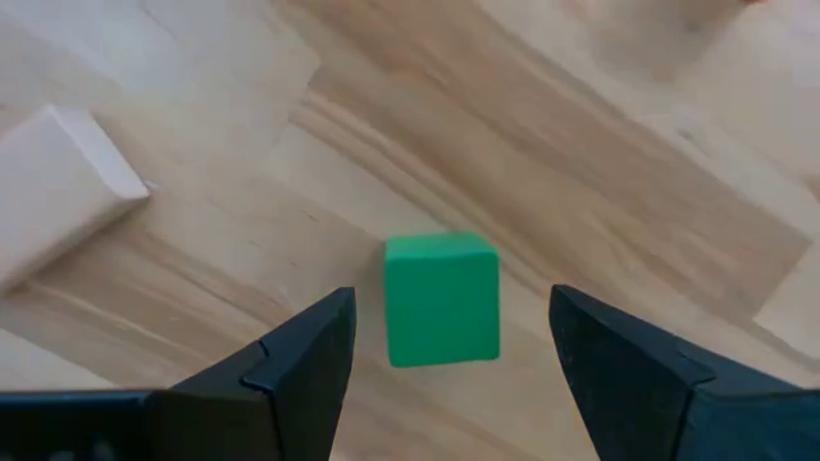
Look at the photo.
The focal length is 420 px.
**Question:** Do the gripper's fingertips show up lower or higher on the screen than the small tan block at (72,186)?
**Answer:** lower

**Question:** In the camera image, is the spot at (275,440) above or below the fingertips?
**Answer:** below

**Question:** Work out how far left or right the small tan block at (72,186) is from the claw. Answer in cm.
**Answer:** left 11.0cm

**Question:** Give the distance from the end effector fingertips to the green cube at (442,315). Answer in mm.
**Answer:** 6mm

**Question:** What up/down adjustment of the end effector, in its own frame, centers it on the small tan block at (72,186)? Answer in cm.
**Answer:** up 2.6cm

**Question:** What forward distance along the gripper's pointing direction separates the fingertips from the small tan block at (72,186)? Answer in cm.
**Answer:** 1.9cm

